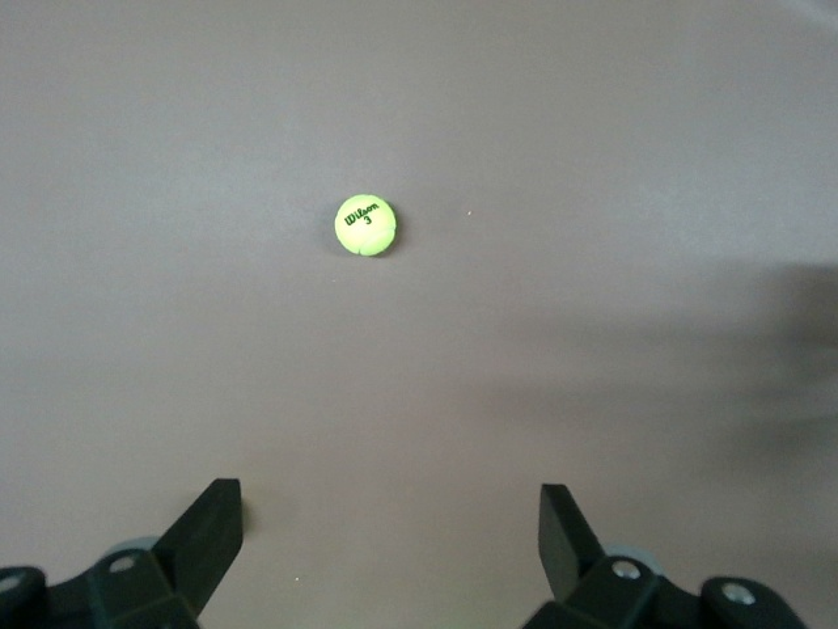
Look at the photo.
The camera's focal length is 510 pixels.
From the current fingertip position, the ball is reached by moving 55 mm to the left, 135 mm up and 406 mm forward.
